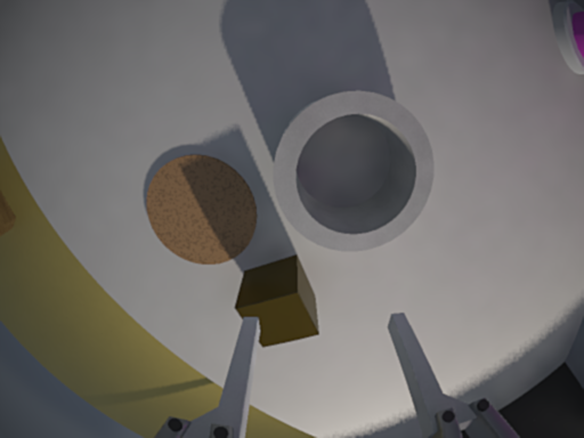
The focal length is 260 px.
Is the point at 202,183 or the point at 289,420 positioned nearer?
the point at 202,183

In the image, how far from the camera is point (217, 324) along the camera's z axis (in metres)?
0.27

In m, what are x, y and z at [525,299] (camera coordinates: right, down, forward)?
(0.347, 0.120, 0.267)

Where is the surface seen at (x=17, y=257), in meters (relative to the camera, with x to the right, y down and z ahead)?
(-2.306, 0.321, 1.313)

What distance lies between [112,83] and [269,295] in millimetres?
221

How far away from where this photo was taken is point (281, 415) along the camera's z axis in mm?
370

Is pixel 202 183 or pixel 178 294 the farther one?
pixel 178 294

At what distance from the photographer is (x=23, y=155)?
184mm

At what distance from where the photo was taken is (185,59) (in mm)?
162

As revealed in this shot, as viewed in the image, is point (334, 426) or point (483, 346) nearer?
point (483, 346)

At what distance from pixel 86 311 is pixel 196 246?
2073 millimetres

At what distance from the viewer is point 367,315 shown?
0.26 metres

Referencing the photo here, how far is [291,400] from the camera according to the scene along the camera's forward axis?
13.50 inches

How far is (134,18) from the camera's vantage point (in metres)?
0.14

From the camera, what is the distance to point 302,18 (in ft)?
0.49

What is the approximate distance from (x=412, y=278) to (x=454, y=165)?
0.12 m

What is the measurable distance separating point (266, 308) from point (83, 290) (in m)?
1.93
